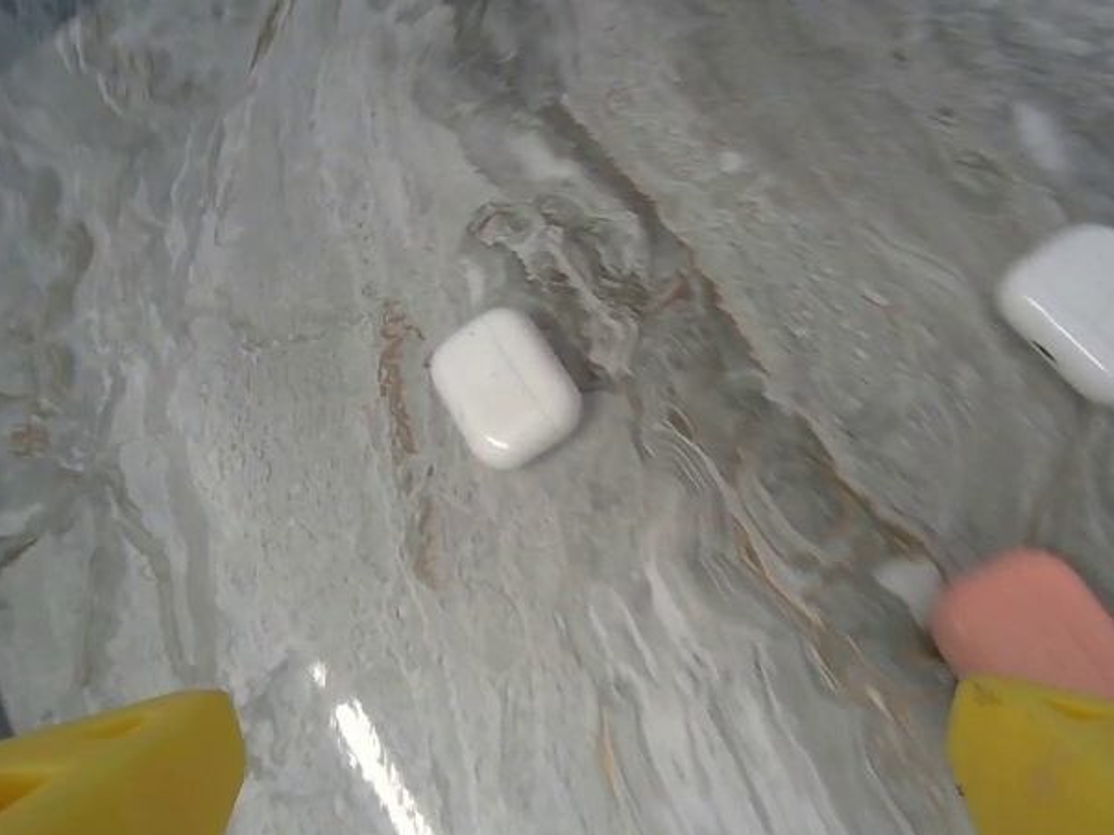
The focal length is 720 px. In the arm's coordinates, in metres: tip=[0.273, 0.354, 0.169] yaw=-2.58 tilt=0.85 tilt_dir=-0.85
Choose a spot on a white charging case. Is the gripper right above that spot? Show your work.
White charging case: at (507, 392)
Where the gripper would land: (680, 725)
Gap right in the image ≈ -0.055 m
Gap up in the image ≈ 0.112 m
Image right, in the arm's axes = (cos(yaw), sin(yaw)) = (cos(-2.58), sin(-2.58)) = (-0.846, -0.533)
Image up, in the arm's axes = (-sin(yaw), cos(yaw)) = (0.533, -0.846)
Move = gap right * image right + gap up * image up = -0.055 * (-0.846, -0.533) + 0.112 * (0.533, -0.846) = (0.106, -0.065) m
New position = tip + move = (0.273, 0.354) + (0.106, -0.065) = (0.379, 0.289) m
Length of the move = sqrt(0.106^2 + (-0.065)^2) = 0.124 m
Lined up (within 0.02 m)? 0.124 >= 0.02, so no
